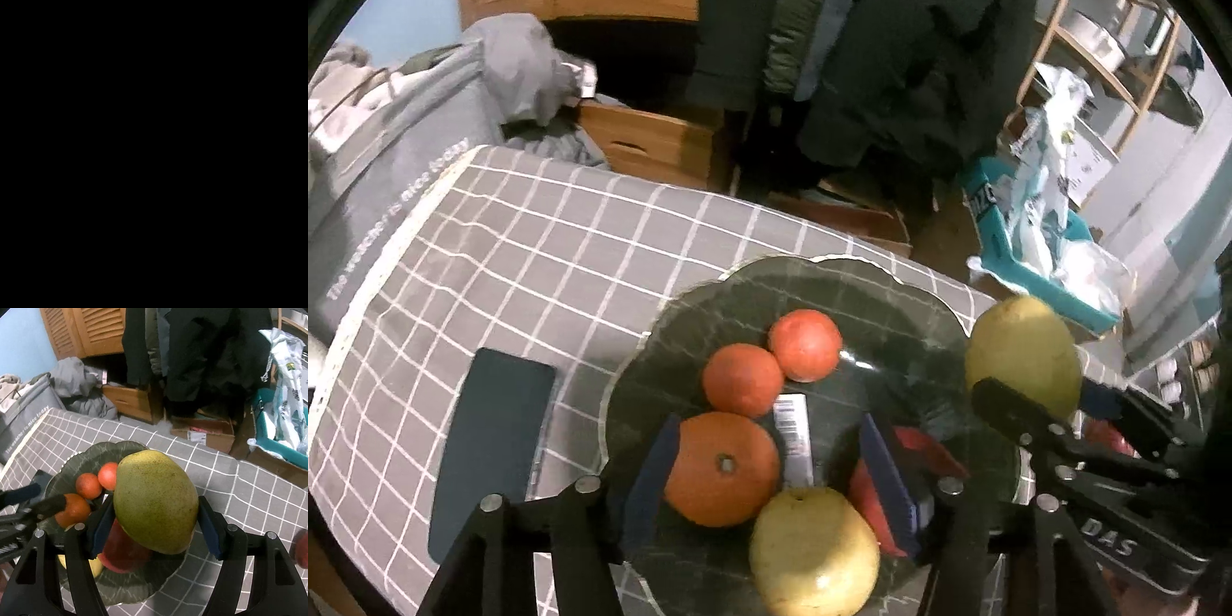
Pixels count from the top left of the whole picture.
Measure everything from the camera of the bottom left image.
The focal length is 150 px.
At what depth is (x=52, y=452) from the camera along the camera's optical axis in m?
0.31

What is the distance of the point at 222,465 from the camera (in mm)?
213

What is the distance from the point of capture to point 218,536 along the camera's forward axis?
2.62 inches

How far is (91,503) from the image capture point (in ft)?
0.76

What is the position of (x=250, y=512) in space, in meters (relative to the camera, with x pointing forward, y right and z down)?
(0.173, 0.143, 0.075)

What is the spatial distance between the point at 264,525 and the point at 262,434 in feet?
0.77

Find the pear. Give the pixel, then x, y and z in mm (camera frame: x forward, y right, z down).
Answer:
(156,500), at (82, 1, 22)

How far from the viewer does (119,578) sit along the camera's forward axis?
157mm

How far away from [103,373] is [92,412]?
10.29 inches

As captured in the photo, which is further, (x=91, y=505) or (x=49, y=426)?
(x=49, y=426)

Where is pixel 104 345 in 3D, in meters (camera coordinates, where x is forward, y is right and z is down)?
(0.486, -0.231, -0.538)

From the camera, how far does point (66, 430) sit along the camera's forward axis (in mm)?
330

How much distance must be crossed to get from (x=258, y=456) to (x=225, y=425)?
0.29 meters

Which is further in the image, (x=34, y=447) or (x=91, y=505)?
(x=34, y=447)

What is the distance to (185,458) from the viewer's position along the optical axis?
0.763ft

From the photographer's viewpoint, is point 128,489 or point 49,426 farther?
point 49,426

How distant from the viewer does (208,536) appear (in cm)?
7.7

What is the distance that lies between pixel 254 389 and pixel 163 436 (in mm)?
355
